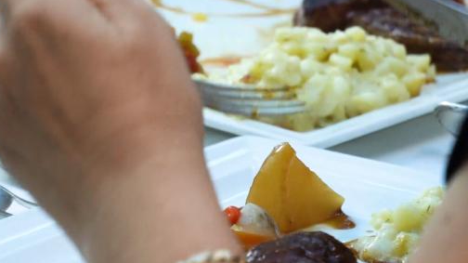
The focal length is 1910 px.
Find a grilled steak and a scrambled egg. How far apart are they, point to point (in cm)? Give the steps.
Grilled steak: pixel (385, 18), depth ≈ 118.6 cm
Scrambled egg: pixel (333, 73), depth ≈ 108.5 cm
Gap across the image ≈ 5.5 cm
Depth gap = 118.6 - 108.5 = 10.1 cm
Total distance = sqrt(gap across the image^2 + depth gap^2) = sqrt(5.5^2 + 10.1^2) = 11.5 cm
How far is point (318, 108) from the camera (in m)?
1.060
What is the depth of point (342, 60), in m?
1.101
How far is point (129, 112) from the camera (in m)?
0.698
